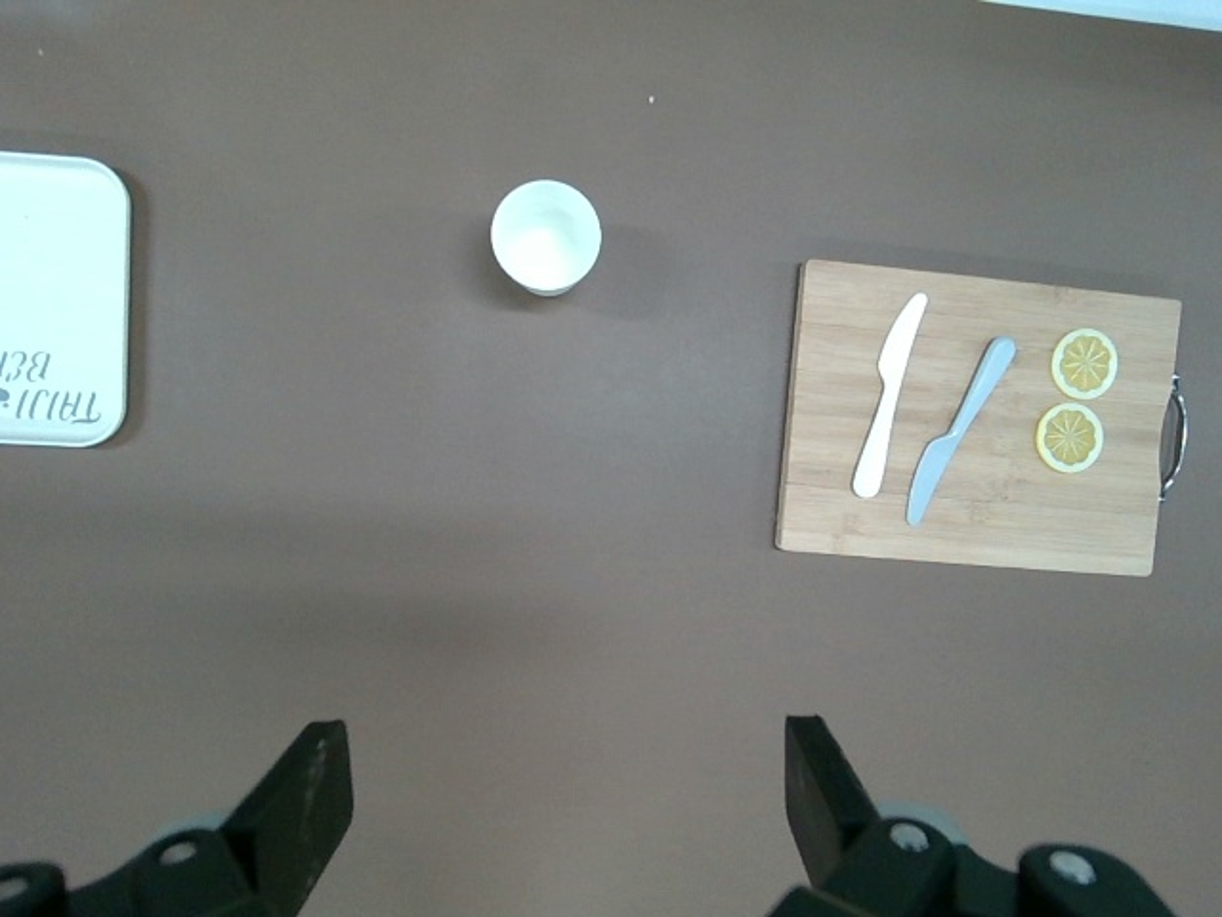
**Question:** To describe the cup compared to the wooden cutting board near (1003,511) in real life, which word is accurate, bigger or smaller?
**Answer:** Smaller

**Question:** Say someone nudges the wooden cutting board near (1003,511) straight toward the middle of the picture. Would it slide left or right?
**Answer:** Left

**Question:** If the cup rested centered on top of the wooden cutting board near (1003,511), would it hide the wooden cutting board near (1003,511) from a camera looking straight down?
**Answer:** No

